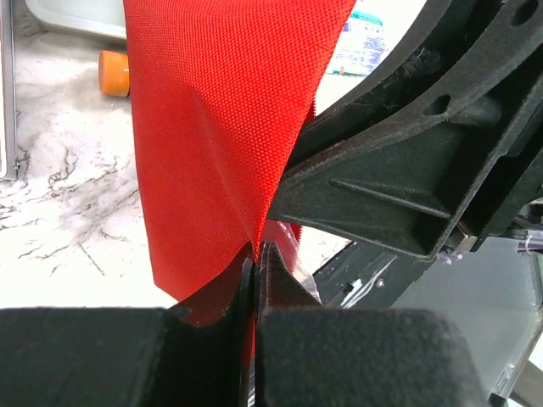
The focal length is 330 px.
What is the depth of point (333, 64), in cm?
38.1
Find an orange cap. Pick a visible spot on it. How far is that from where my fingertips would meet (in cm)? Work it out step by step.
Where the fingertips would meet: at (258, 249), depth ≈ 14.9 cm
Orange cap: at (114, 80), depth ≈ 22.2 cm
Ahead = object depth - fingertip depth = 22.2 - 14.9 = 7.3 cm
Right of the fingertips ≈ -10.1 cm
Down from the fingertips ≈ -10.4 cm
Distance = √(ahead² + right² + down²) = √(7.3² + (-10.1)² + (-10.4)²) = 16.2 cm
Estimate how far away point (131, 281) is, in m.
0.266
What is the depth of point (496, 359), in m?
0.699
